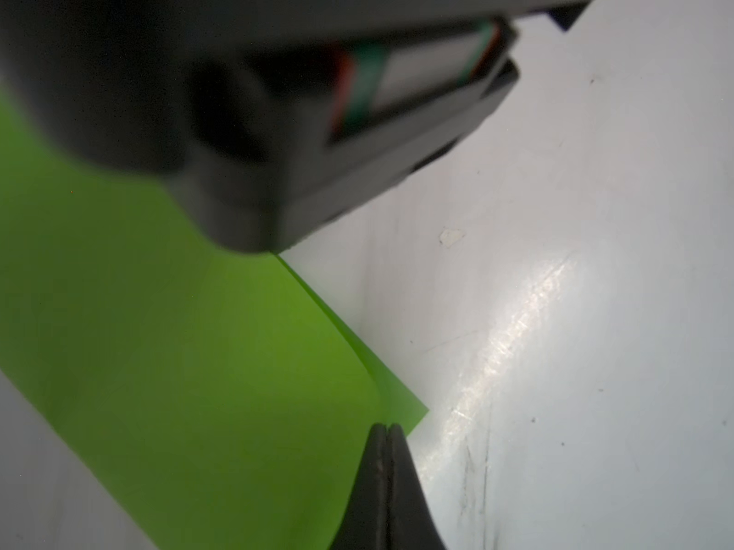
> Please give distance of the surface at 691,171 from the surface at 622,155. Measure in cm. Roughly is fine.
3
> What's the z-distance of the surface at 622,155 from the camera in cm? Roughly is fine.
13
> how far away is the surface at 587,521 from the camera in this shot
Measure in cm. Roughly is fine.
13
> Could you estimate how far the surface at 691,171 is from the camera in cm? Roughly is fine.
13
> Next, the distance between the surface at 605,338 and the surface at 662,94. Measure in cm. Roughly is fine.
10
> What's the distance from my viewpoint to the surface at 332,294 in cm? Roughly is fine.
13
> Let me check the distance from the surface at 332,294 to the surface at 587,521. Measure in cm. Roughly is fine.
14
